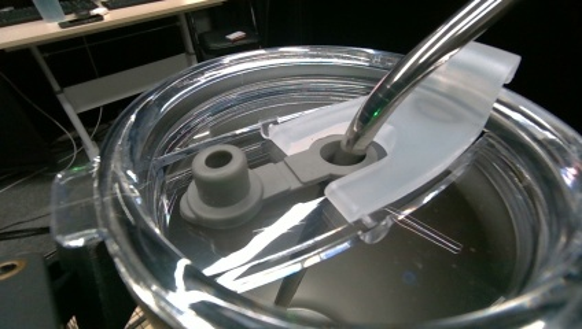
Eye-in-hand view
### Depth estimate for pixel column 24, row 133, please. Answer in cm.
Roughly 133 cm.

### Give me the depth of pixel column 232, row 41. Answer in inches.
Roughly 81 in.

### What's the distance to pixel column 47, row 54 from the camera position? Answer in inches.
Roughly 57 in.

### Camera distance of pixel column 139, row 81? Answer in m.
Roughly 1.80 m.

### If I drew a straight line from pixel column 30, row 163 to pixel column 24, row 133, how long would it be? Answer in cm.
Roughly 18 cm.

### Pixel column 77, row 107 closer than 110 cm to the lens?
No.

